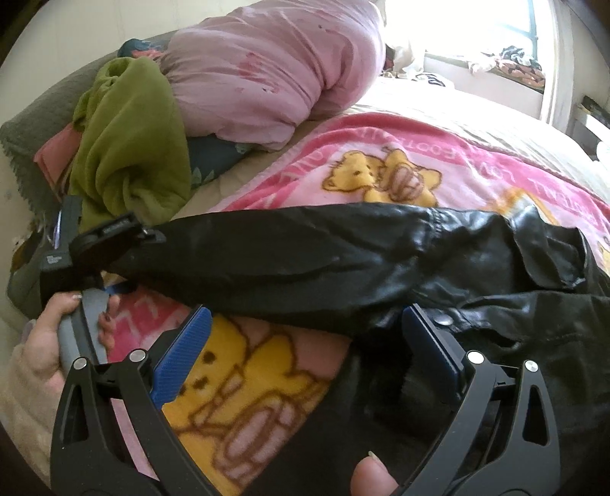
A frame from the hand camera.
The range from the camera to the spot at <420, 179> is 346 mm.
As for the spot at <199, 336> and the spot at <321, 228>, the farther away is the spot at <321, 228>.
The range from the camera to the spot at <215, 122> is 399 mm.
